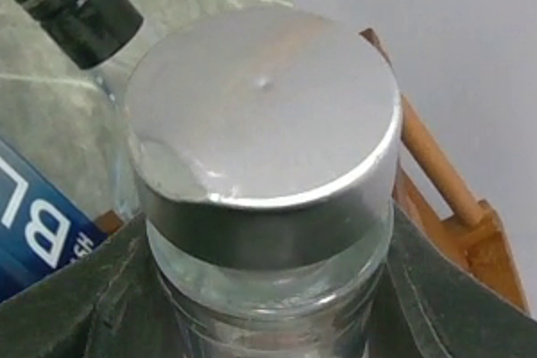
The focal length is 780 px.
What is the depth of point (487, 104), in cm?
41.4
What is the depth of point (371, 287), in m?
0.113
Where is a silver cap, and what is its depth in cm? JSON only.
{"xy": [264, 113], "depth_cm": 9.6}
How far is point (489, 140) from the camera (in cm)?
41.7
